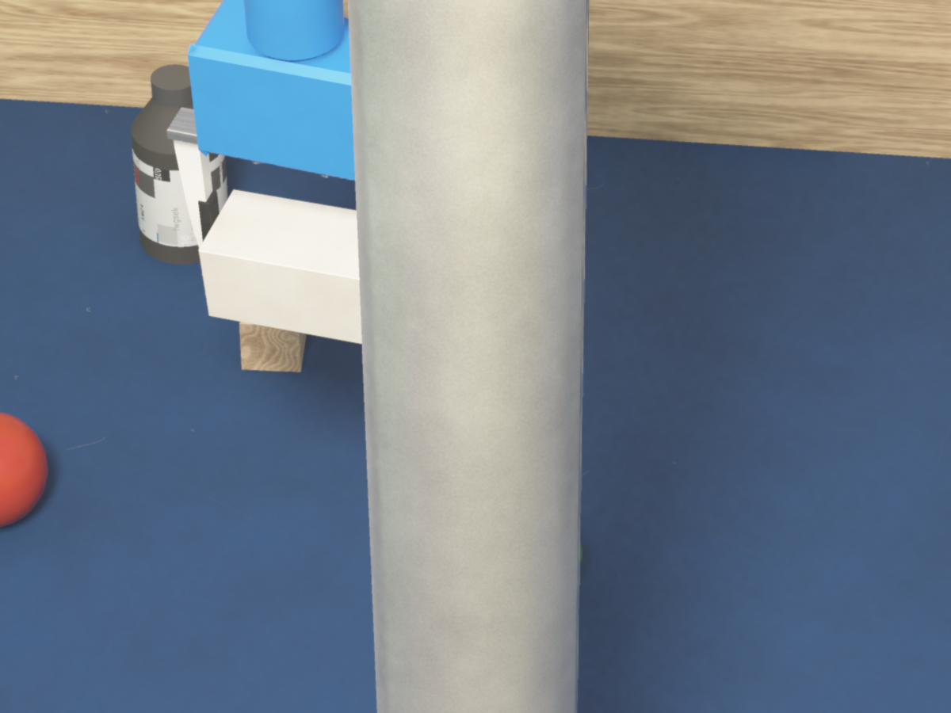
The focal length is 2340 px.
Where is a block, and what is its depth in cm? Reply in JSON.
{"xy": [284, 265], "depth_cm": 112.9}
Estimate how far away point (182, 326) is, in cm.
151.8
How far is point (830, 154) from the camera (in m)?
1.69
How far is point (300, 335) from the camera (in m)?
1.47
